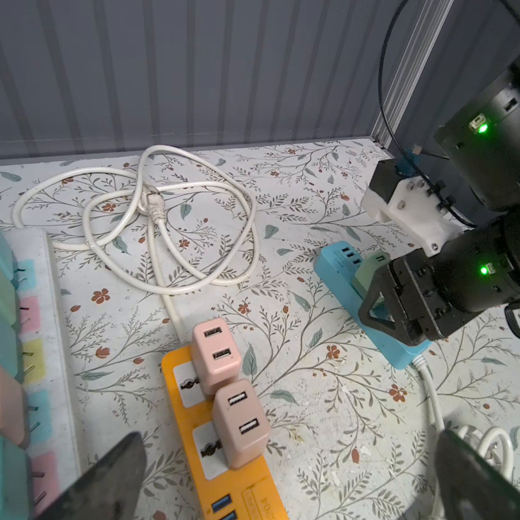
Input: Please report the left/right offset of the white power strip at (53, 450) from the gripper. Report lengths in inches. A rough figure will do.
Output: For the white power strip at (53, 450): 6 inches left.
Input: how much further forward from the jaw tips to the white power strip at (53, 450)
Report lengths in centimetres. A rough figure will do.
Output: About 7 centimetres.
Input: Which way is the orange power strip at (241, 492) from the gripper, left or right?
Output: Left!
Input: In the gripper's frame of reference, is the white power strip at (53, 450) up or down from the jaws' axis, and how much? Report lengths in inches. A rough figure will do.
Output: For the arm to point straight at the white power strip at (53, 450), its up/down shift in the gripper's own frame is 4 inches down.
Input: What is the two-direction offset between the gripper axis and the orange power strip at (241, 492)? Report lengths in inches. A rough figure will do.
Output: To center the orange power strip at (241, 492) on the tool axis, the gripper moves 1 inch left and 5 inches down.
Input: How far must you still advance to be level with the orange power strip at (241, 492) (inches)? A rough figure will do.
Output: 2 inches forward.
